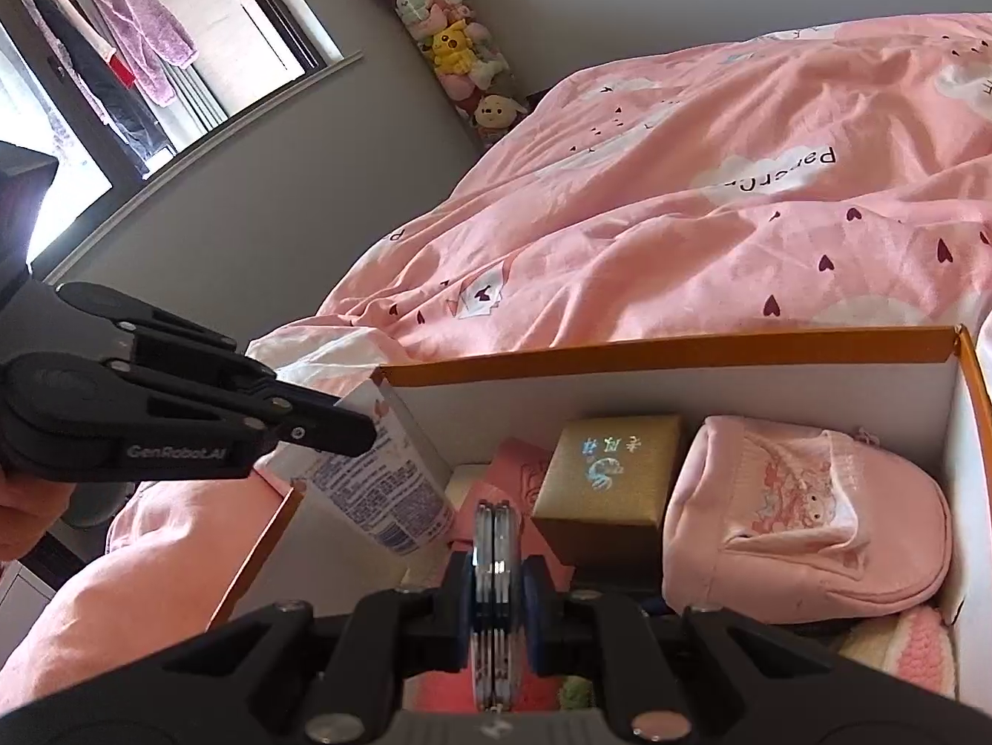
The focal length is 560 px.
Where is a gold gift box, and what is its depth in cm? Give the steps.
Pixel: (610, 475)
Edges: (590, 564), (622, 417)
Size in the image = √((622 - 590)² + (564 - 417)²) = 150 px
Physical size ≈ 6.8 cm
Depth = focal length × physical size / size in the image = 560 × 6.8 / 150 = 25.4 cm
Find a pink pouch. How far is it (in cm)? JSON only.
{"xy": [787, 523], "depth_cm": 18.6}
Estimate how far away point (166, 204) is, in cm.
119.3
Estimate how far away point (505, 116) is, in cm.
184.4
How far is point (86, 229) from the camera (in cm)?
106.2
